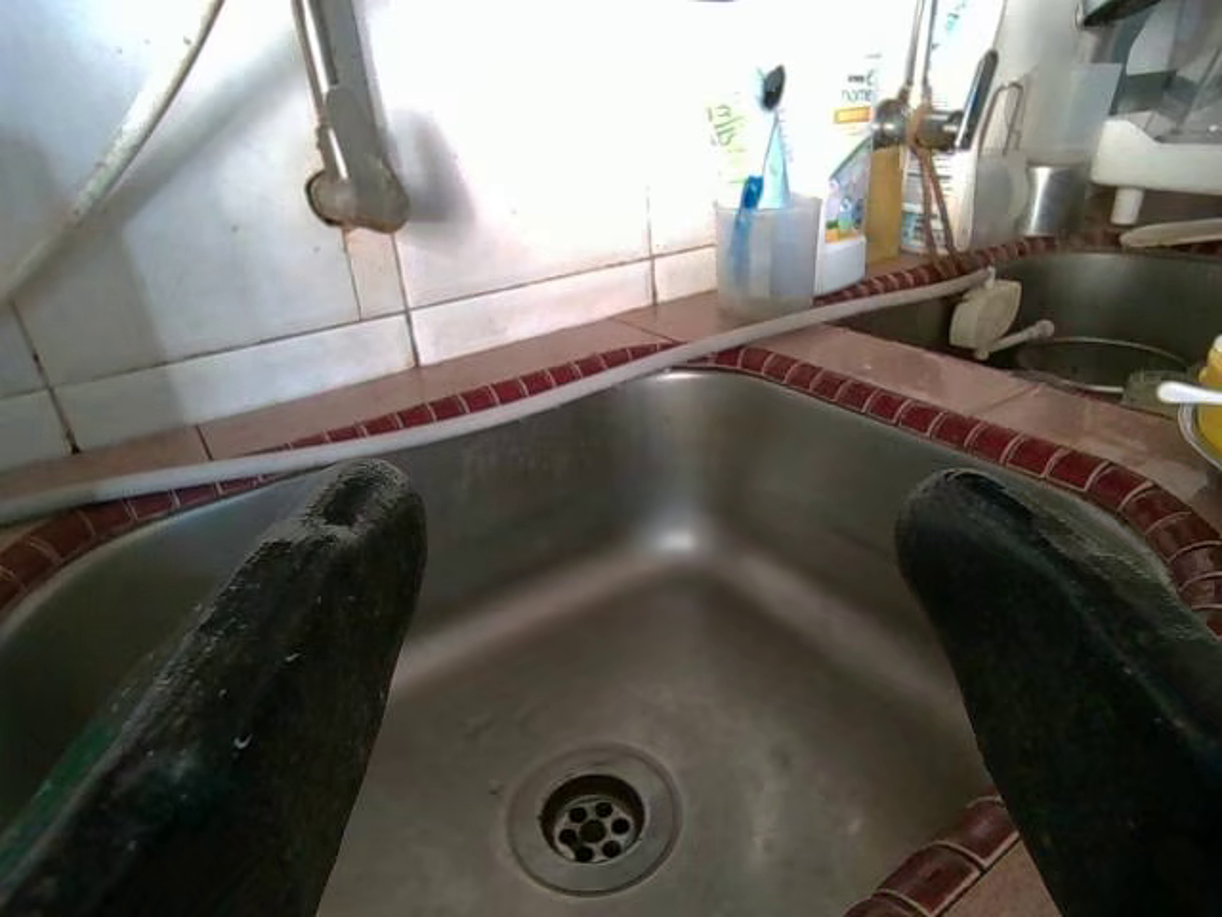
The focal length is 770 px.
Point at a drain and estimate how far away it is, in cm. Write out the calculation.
Location: (592, 816)
Opposite edges: (510, 820), (676, 820)
Size in pixels = 676 - 510 = 166 px
Actual size ≈ 8.2 cm
Depth = focal length * actual size / size in pixels = 770 * 8.2 / 166 = 38.0 cm
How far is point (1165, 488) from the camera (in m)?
0.309
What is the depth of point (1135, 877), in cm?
6.4
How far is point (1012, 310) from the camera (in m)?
0.679
